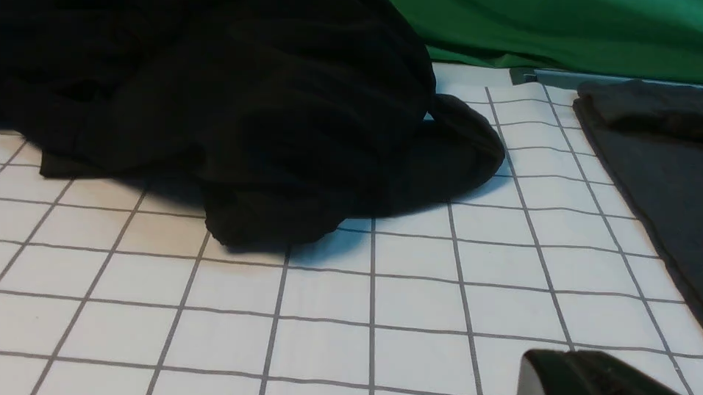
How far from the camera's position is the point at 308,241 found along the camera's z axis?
0.363m

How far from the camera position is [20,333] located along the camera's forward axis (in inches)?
11.86

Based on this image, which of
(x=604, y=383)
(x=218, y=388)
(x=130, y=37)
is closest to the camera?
(x=604, y=383)

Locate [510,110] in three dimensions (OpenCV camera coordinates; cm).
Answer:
(12.8, -7.0, 54.7)

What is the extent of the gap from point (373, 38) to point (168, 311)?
0.210 m

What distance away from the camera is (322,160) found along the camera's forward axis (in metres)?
0.365

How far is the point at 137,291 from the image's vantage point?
332 millimetres

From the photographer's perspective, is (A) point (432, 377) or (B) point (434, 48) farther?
(B) point (434, 48)

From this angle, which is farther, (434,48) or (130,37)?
(434,48)

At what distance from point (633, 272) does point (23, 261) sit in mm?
333

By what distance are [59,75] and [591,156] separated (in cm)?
37.6

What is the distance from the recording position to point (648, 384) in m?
0.103

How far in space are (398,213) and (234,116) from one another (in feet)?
0.404

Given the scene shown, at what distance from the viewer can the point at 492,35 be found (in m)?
0.616

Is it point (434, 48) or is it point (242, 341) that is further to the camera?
point (434, 48)

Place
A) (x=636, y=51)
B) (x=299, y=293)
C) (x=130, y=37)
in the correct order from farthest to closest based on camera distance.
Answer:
(x=636, y=51) > (x=130, y=37) > (x=299, y=293)

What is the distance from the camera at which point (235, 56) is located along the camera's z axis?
37.8cm

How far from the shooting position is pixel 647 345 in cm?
33.1

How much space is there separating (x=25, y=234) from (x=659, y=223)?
0.375 m

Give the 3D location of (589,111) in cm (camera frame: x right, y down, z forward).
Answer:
(18.7, -6.7, 53.8)

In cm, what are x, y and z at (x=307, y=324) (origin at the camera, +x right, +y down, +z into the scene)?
(-2.1, 6.3, 32.3)

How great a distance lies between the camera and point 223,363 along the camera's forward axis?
297 mm

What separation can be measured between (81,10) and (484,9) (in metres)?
0.344
